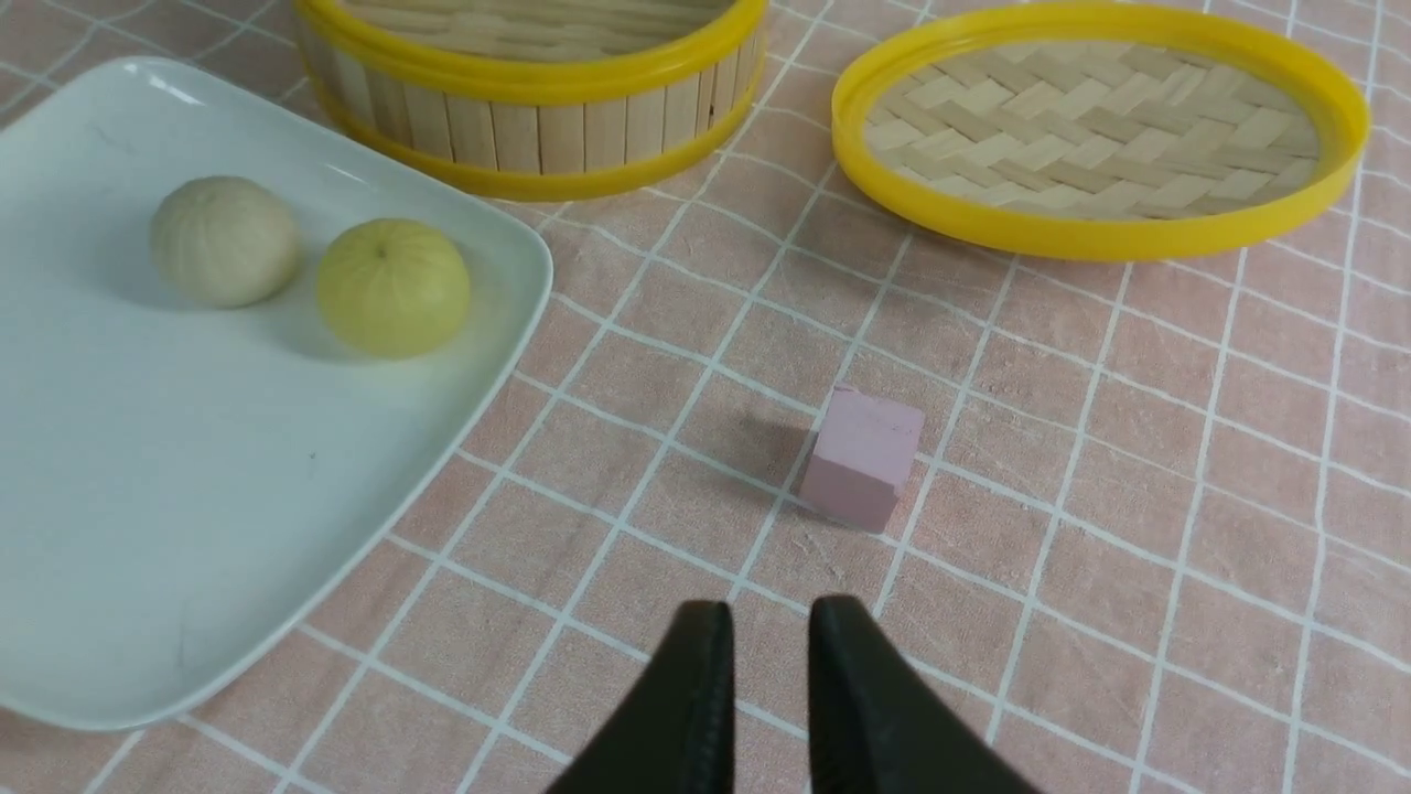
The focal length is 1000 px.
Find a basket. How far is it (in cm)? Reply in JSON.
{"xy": [551, 100], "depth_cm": 41.2}
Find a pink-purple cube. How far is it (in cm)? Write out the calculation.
Pixel: (869, 437)
Endpoints: (841, 520), (882, 398)
Size in the image = √((882 - 841)² + (520 - 398)²) = 129 px
Physical size ≈ 4.8 cm
Depth = focal length × physical size / size in the image = 1000 × 4.8 / 129 = 37.2 cm
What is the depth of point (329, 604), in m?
0.34
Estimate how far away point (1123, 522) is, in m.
0.39
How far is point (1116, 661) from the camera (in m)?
0.36
